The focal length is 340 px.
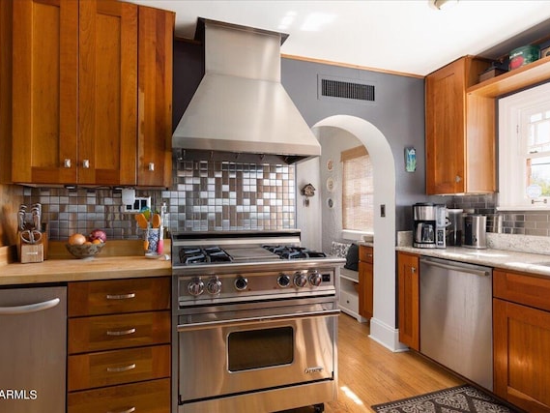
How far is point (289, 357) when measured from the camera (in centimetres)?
198

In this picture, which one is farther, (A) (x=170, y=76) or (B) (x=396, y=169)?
(B) (x=396, y=169)

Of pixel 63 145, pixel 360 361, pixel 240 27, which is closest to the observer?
pixel 63 145

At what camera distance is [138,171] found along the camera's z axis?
80.9 inches

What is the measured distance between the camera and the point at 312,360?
79.0 inches

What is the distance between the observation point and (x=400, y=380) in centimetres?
244

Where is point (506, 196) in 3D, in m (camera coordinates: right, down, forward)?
(1.87, -0.08, 2.70)

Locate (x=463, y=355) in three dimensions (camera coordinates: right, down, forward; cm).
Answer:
(130, 103, 232)

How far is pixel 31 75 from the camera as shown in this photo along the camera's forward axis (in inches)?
73.8

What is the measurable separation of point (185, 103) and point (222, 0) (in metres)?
0.72

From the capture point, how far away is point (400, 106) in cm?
306

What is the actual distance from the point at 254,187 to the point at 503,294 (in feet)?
5.89

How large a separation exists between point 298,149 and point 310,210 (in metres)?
2.96

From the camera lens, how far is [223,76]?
7.34ft

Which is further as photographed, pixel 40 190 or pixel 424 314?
pixel 424 314

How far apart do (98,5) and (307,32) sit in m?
1.32

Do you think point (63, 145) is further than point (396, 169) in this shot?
No

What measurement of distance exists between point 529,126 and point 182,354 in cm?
294

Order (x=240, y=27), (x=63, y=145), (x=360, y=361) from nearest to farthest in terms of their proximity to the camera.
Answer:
(x=63, y=145), (x=240, y=27), (x=360, y=361)

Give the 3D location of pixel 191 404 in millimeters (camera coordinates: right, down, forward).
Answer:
(-442, 1055, 1796)

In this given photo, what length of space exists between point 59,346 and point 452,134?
3.10m

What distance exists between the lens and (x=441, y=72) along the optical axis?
9.69 feet

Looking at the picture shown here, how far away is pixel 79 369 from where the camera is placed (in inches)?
64.7
